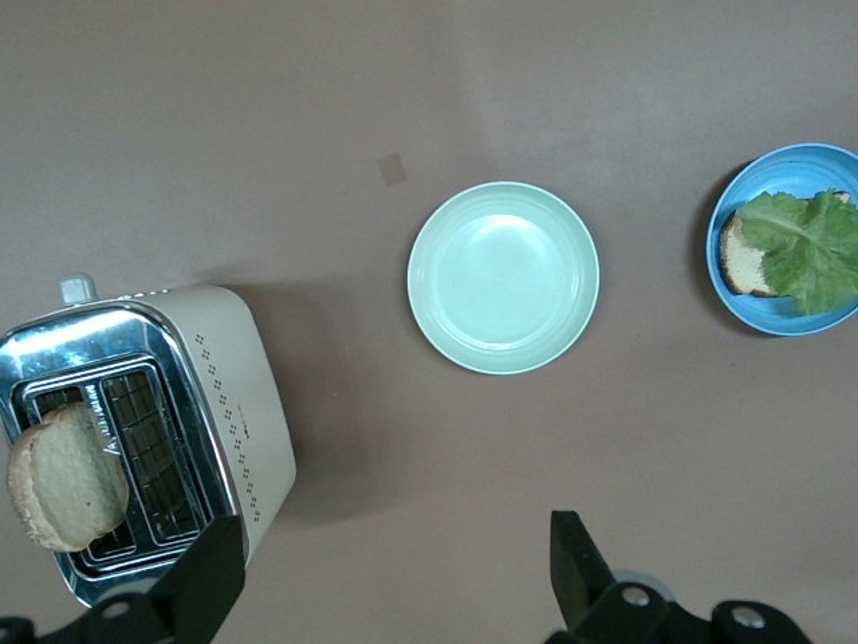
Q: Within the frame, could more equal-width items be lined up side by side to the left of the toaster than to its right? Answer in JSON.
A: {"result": "no"}
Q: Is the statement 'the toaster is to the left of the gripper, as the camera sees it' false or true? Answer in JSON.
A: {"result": "true"}
